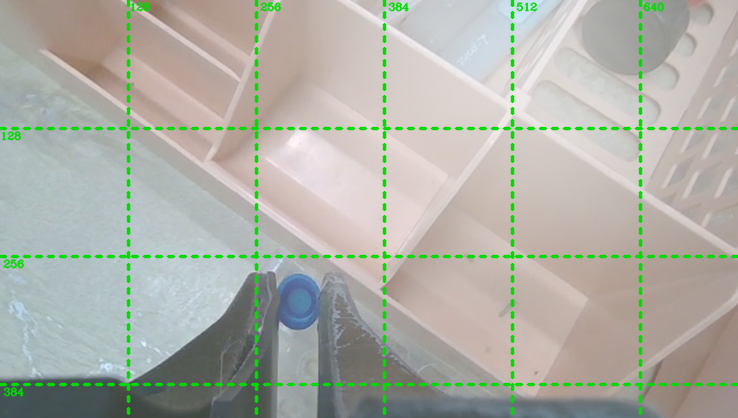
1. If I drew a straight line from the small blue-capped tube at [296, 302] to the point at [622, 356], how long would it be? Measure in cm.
12.7
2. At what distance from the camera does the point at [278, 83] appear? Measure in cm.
20.7
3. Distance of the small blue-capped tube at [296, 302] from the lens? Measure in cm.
11.9
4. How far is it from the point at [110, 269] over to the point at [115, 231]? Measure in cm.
1.7
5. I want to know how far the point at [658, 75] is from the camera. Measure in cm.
27.9
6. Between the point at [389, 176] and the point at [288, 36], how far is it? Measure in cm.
6.9
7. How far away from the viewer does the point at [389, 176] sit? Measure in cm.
21.8
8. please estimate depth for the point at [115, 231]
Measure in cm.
22.3
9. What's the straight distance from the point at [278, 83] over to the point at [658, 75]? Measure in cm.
19.8
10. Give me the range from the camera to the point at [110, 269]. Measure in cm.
21.8
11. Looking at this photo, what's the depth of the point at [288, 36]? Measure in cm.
18.6
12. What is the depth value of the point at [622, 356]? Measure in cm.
18.8
